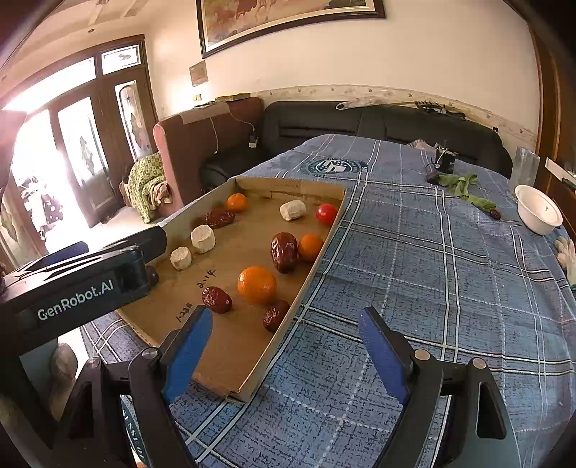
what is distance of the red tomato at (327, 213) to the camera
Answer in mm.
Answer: I'd estimate 284 mm.
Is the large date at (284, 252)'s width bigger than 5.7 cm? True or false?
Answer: false
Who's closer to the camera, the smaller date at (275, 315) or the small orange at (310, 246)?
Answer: The smaller date is nearer.
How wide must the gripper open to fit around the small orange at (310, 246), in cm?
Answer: I'd say 2.4 cm.
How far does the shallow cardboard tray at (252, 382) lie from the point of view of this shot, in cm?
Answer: 12.6 cm or so.
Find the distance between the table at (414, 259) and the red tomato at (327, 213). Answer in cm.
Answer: Around 12.8 cm, point to point.
